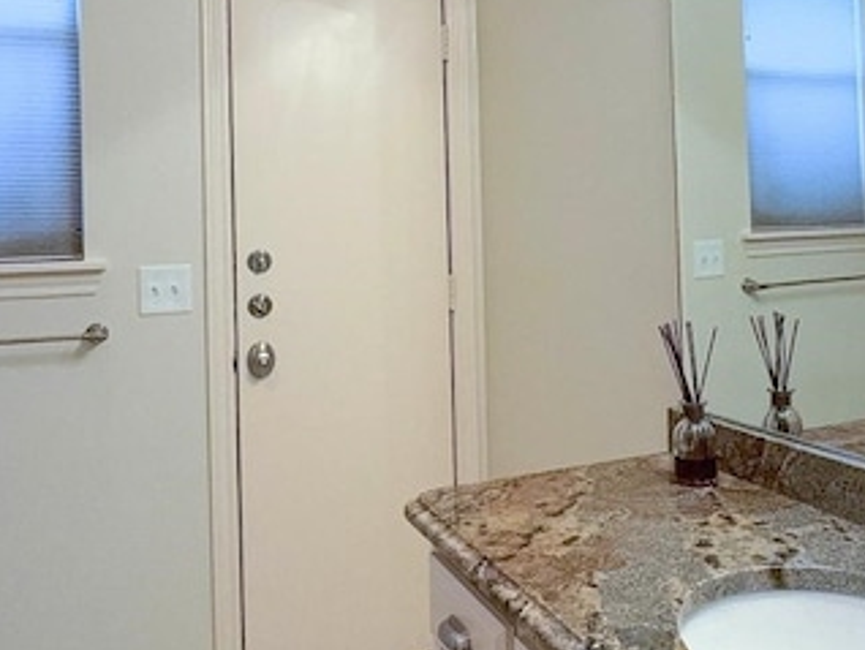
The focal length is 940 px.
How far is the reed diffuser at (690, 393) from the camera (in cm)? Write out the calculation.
Edge pixels: (687, 321), (690, 486)
Physical span ~ 27.0 cm
Span in pixels = sqrt((690 - 687)**2 + (486 - 321)**2) = 165 px
Distance from the camera = focal length * physical span / span in pixels = 940 * 27.0 / 165 = 153.8 cm
